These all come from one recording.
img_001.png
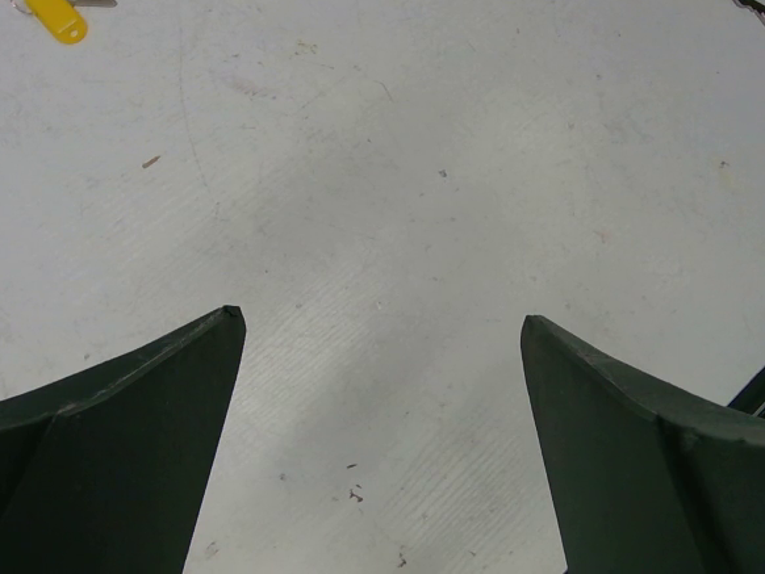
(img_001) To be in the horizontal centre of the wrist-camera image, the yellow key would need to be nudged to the right.
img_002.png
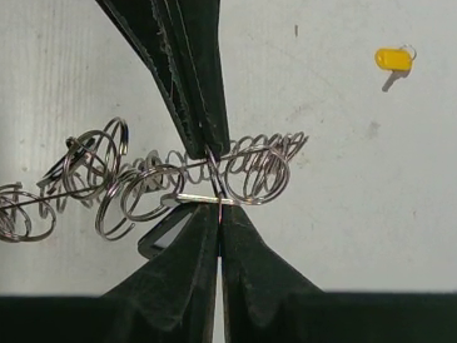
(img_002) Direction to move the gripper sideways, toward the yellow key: right.
